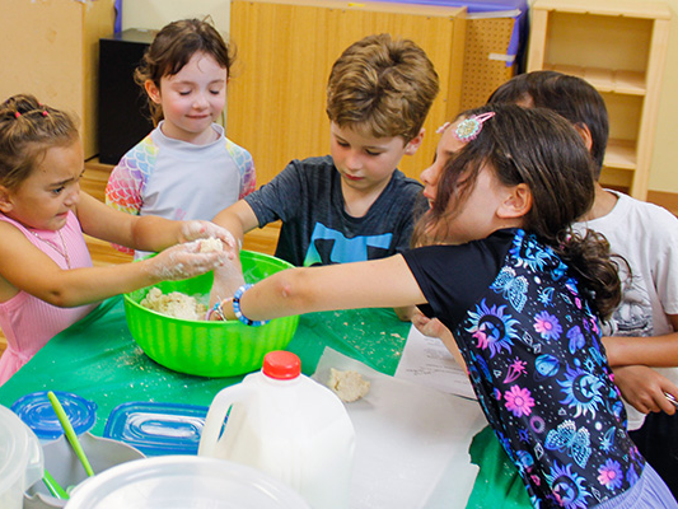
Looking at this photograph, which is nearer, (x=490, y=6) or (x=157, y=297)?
(x=157, y=297)

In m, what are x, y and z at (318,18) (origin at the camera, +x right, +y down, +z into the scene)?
(-0.09, -1.04, 3.50)

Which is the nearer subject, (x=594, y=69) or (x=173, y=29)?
(x=173, y=29)

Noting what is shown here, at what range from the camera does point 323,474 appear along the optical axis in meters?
0.75

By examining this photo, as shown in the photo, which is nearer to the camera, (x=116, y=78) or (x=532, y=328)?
(x=532, y=328)

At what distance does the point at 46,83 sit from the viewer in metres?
4.06

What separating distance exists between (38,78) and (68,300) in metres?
3.18

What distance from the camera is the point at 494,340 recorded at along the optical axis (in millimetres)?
973

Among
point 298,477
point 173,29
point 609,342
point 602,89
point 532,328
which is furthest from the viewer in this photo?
point 602,89

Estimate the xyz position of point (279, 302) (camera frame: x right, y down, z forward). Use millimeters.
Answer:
(-78, 62, 1035)

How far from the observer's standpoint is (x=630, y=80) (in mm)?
3626

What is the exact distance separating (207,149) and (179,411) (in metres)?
0.92

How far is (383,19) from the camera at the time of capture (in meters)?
3.46

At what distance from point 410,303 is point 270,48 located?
2830 mm

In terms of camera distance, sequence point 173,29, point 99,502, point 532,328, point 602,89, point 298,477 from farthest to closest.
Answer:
point 602,89 → point 173,29 → point 532,328 → point 298,477 → point 99,502

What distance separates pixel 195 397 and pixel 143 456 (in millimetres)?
328

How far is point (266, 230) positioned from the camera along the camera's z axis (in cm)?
354

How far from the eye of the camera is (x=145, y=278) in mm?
1220

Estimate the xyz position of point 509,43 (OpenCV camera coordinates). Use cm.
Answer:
(76, -94, 358)

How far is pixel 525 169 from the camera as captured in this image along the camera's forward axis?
0.98 meters

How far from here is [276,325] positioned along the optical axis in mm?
1122

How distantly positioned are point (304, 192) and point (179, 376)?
0.57 metres

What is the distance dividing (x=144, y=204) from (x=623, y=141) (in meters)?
2.82
